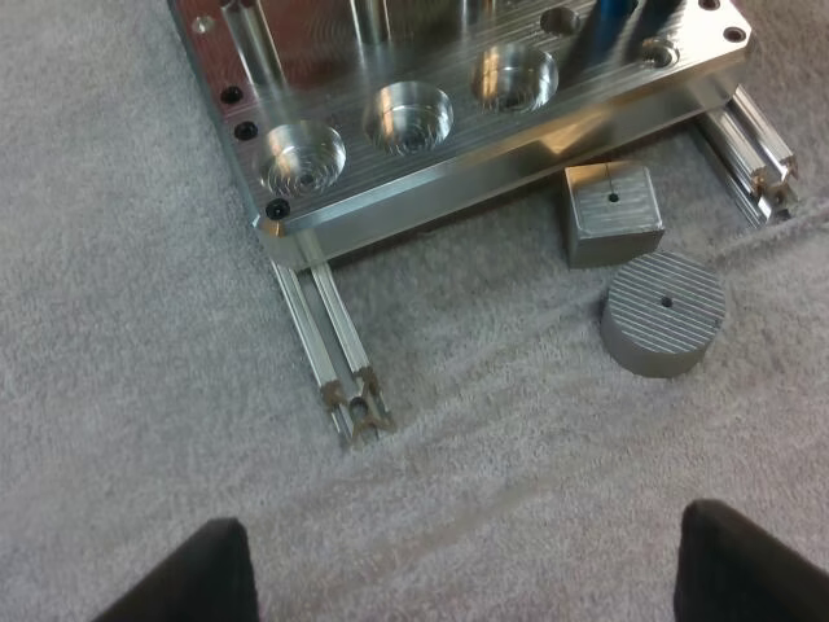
Suppose the fingers open to 0.9 inches. Is the round ribbed disc narrow enough to slip between them? Yes or no? -> no
For the square metal block @ [614, 219] to reach the location of the round ribbed disc @ [666, 301], what distances along the camera's left/right, up/down and forward/back are needed? In inches, please. -> 0.7 right, 1.5 down, 0.7 back
